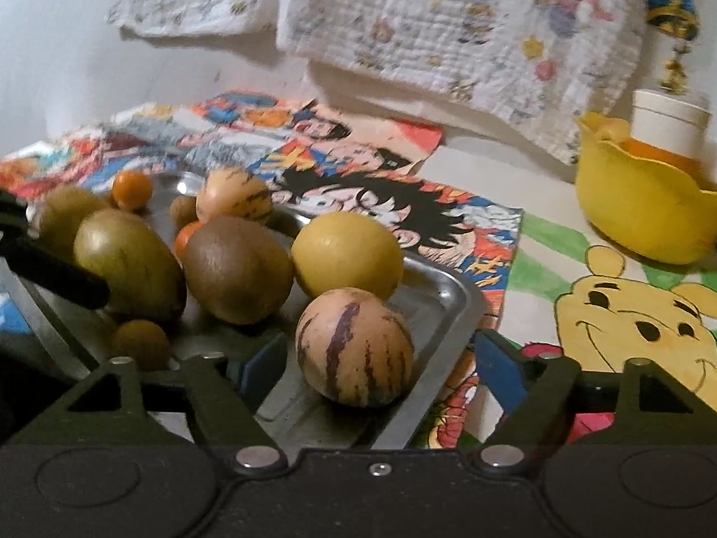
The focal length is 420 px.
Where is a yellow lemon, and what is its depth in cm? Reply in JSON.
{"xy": [347, 255], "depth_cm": 20.7}
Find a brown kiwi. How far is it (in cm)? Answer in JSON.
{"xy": [237, 267], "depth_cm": 18.8}
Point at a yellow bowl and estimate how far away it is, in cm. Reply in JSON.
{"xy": [649, 209], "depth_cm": 30.4}
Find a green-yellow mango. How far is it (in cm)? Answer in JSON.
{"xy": [128, 262], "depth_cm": 17.4}
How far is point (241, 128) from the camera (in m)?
0.511
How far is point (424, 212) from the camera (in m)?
0.363
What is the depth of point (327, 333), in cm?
15.6
